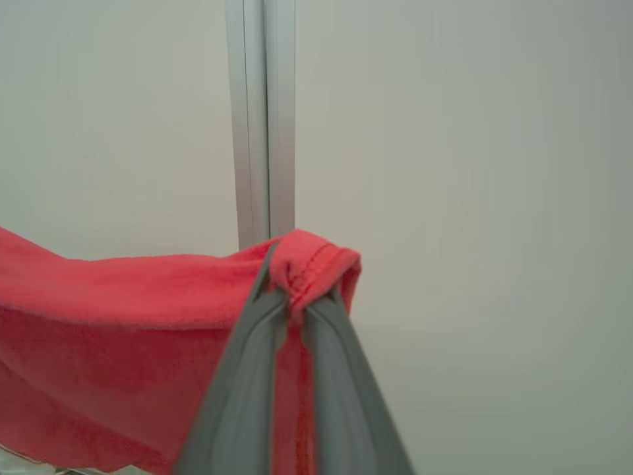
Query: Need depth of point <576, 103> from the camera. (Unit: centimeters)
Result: 31.5 cm.
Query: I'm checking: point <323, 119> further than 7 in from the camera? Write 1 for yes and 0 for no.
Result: 1
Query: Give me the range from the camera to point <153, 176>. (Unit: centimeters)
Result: 39.2 cm.
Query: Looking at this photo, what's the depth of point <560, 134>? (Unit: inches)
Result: 12.8 in.
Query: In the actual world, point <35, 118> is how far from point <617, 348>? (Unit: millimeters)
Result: 774 mm.
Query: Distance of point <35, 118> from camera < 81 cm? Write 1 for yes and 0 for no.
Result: 1
